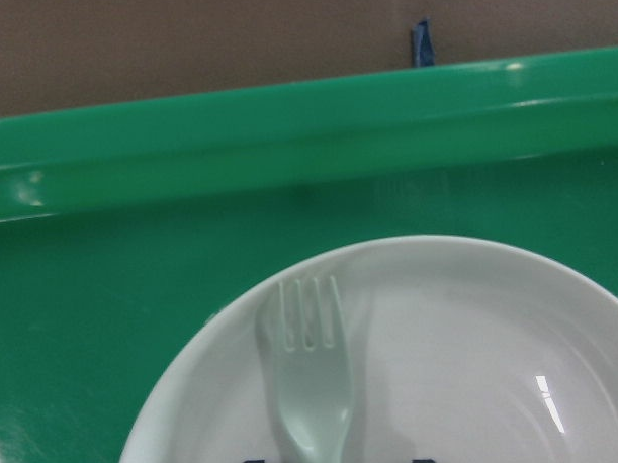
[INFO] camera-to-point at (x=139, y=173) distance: 5.6 inches
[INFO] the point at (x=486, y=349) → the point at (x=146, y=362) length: 4.4 inches
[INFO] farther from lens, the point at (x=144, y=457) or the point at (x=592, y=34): The point at (x=592, y=34)
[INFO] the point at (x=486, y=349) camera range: 6.1 inches
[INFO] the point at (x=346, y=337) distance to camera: 5.9 inches
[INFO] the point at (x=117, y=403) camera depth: 6.2 inches
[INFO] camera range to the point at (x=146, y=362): 6.2 inches
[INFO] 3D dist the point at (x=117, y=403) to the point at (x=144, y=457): 1.0 inches
